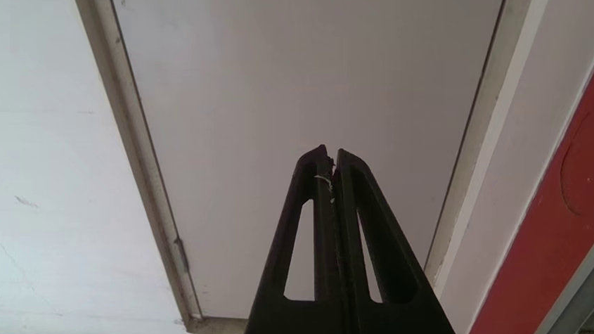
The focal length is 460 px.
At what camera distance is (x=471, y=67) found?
2.100 feet

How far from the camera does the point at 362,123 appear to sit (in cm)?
70.8

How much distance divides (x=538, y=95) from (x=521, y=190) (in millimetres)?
174

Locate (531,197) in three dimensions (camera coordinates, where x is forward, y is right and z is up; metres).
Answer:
(0.732, 0.375, -0.048)

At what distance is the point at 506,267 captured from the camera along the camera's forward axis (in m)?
0.821

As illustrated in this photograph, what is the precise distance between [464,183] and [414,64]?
24.6 centimetres

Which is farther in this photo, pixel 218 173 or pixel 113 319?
pixel 113 319

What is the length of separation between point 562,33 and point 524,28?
45 mm

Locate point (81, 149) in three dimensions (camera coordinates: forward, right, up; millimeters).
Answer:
(735, -351, 29)

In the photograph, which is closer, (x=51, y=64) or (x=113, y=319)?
(x=51, y=64)

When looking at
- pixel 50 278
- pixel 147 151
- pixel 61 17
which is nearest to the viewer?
pixel 61 17

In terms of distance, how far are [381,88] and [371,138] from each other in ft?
0.295

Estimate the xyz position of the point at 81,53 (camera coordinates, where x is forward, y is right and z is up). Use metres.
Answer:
(0.623, -0.295, 0.156)

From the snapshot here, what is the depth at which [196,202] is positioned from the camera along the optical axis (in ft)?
2.763

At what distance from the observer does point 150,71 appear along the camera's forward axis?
0.669 meters

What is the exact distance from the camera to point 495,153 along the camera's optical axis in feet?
2.282

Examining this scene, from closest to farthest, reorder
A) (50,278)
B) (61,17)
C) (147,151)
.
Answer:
1. (61,17)
2. (147,151)
3. (50,278)

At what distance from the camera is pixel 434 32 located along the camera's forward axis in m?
0.611

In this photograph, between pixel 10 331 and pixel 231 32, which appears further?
pixel 10 331

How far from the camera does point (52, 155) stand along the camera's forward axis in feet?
2.450

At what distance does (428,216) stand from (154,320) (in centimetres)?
69.0

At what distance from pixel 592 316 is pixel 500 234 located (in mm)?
200

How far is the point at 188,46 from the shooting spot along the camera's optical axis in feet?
2.099
